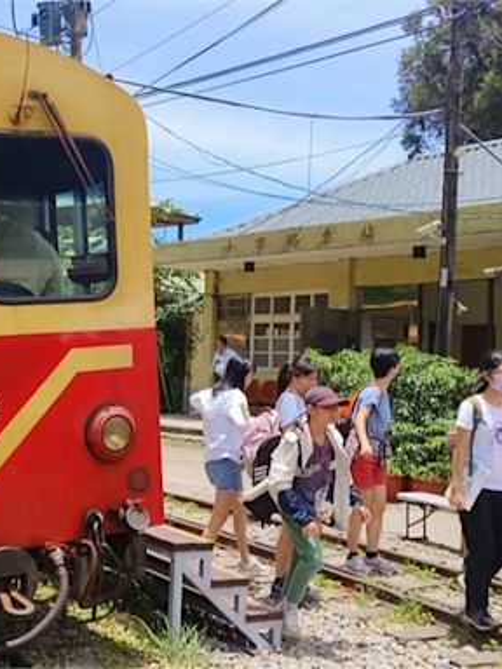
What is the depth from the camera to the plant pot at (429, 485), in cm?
1098.4
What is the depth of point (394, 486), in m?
11.250
